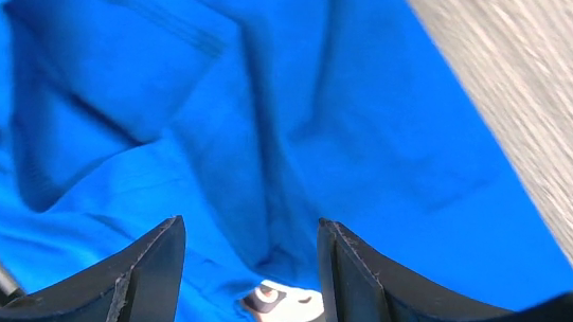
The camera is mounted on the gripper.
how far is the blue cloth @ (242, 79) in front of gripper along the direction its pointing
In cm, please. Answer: 6.6
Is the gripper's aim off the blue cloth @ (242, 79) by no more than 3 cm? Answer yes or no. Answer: yes
